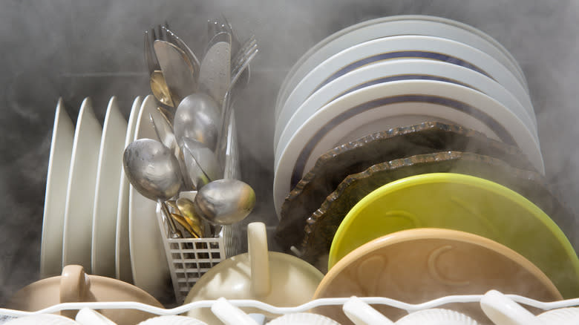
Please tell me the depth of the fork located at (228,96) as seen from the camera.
It's roughly 19.8 inches from the lens.
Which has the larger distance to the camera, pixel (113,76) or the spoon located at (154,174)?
The more distant is pixel (113,76).
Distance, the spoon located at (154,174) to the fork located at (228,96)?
Around 4.1 inches.
